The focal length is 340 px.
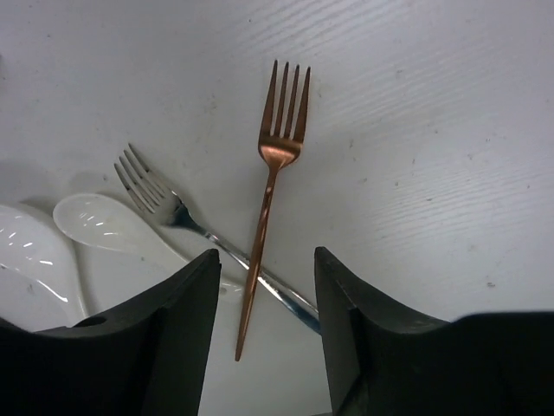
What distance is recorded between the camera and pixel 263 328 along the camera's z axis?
0.258 m

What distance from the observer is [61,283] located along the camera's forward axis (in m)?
0.269

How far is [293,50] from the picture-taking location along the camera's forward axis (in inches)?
7.44

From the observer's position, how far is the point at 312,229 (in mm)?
224

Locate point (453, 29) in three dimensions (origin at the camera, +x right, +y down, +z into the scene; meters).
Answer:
(0.090, -0.094, 0.175)

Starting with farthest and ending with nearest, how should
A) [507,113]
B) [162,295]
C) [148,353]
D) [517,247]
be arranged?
[517,247] → [507,113] → [162,295] → [148,353]

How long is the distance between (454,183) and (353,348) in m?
0.164

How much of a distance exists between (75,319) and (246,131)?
0.704 feet

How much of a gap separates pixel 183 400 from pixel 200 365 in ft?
0.067

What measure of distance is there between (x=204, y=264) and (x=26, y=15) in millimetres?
200

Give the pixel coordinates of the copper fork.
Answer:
(267,201)

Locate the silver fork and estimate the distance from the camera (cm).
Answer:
[182, 217], 23.4 cm

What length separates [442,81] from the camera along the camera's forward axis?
0.184 meters

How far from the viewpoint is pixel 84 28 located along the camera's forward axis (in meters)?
0.200

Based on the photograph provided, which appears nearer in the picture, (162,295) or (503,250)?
(162,295)

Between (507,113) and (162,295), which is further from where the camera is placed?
(507,113)

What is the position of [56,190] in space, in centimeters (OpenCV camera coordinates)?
(-15.7, -1.4, 24.0)

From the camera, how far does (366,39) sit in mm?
182

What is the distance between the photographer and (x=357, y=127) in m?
0.199
